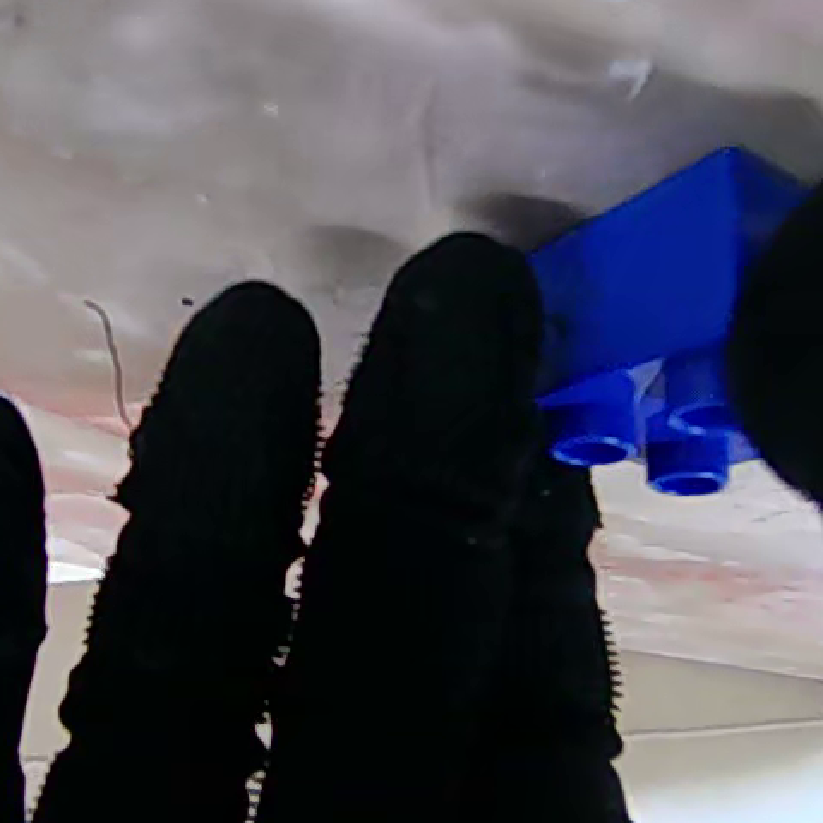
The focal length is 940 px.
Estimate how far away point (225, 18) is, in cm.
8.3
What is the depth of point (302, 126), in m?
0.096
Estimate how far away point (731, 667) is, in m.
0.401
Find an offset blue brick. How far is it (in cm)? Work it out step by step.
Location: (642, 271)
Edges: (621, 460), (678, 174)
Size in the image = sqrt((678 - 621)^2 + (460 - 174)^2) = 292 px
Real size: about 3.1 cm
Depth = focal length * real size / size in the image = 940 * 3.1 / 292 = 10.0 cm
